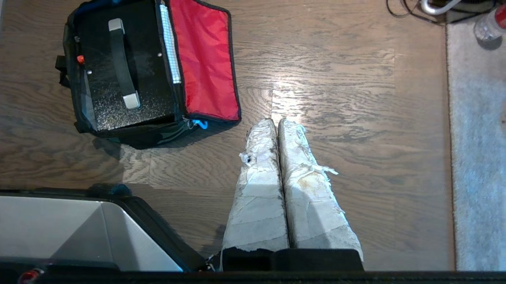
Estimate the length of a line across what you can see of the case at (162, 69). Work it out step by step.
Actual size ≈ 42.8 cm
Edges: (59, 80), (233, 62)
Apparent size = √((233 − 59)² + (80 − 62)²) = 175 px
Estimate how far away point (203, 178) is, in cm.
60.2
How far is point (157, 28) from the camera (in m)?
0.495
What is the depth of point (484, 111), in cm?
62.1
